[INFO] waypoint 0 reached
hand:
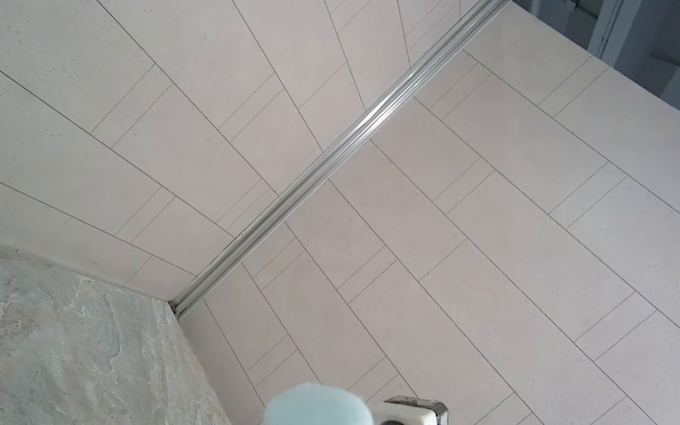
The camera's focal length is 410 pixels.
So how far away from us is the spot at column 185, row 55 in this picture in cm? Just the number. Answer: 59.4
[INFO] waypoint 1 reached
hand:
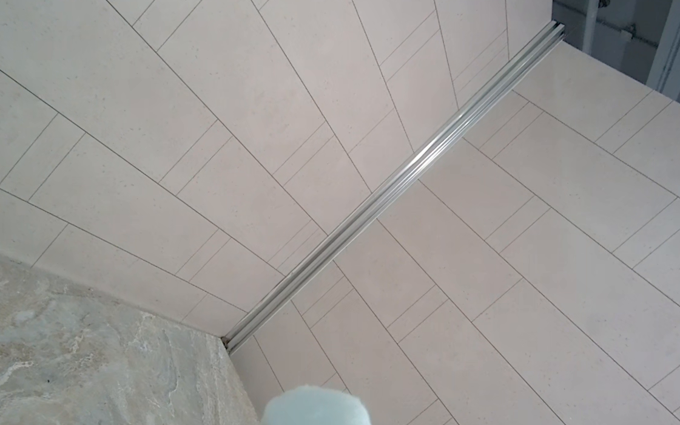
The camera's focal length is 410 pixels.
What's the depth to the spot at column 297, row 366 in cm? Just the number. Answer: 84.8
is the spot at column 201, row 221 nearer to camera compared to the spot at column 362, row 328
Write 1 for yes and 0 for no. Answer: 1
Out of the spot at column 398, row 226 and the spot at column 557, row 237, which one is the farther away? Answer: spot at column 398, row 226
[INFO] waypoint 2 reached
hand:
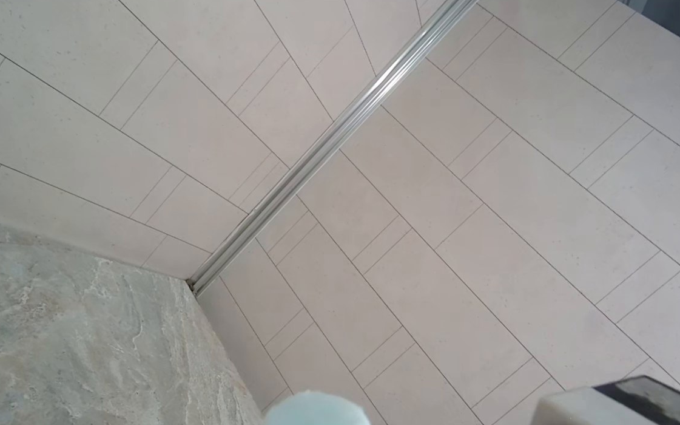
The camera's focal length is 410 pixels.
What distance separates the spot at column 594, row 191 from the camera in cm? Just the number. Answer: 73.5
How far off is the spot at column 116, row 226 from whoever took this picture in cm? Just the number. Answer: 69.2
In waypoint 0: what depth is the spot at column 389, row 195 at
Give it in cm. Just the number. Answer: 86.6
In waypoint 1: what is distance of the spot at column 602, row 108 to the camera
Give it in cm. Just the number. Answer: 85.4
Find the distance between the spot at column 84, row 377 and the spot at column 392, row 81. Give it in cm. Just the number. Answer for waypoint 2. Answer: 75.3
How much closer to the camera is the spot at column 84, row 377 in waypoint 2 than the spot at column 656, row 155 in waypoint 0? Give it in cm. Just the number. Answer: 31.1
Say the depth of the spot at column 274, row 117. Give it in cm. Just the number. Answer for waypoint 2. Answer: 78.9
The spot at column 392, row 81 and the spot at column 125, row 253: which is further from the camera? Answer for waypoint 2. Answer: spot at column 392, row 81
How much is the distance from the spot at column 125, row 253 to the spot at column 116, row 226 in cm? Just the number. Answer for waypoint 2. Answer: 6.8
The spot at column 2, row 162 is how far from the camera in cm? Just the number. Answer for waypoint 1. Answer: 48.0
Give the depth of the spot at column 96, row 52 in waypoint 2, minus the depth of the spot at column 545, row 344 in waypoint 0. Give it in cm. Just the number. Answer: -16.5
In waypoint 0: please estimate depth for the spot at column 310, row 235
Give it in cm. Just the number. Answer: 87.9
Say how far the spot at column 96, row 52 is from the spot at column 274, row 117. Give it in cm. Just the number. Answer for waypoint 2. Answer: 32.3
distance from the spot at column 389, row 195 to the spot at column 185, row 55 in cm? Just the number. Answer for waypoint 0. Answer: 45.6
